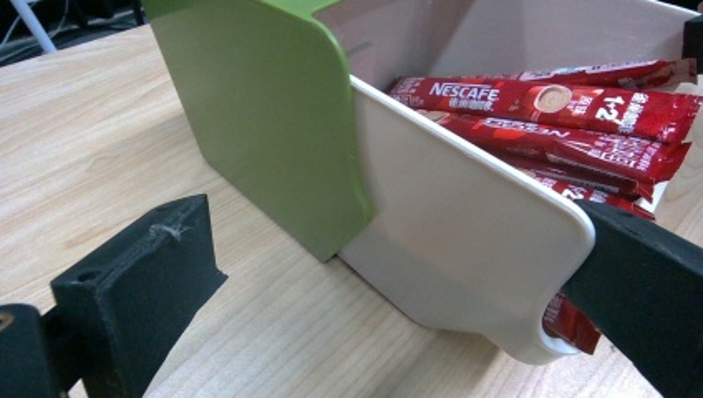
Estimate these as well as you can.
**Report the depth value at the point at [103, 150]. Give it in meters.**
0.255 m

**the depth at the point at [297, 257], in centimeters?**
19.7 cm

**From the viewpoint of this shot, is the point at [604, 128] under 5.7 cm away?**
no

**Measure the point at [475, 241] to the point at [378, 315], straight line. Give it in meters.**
0.095 m

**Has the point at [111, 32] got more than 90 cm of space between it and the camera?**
yes

